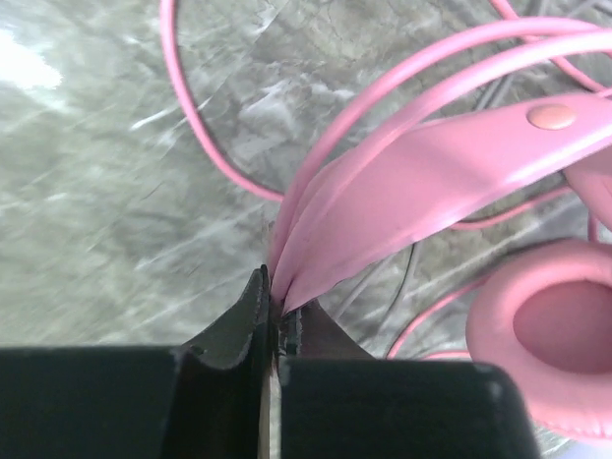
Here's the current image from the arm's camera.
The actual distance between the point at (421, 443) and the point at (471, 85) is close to 86 millimetres.
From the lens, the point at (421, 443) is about 29 millimetres away.
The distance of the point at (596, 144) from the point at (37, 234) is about 189 millimetres.
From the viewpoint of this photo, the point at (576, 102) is 106 millimetres away.
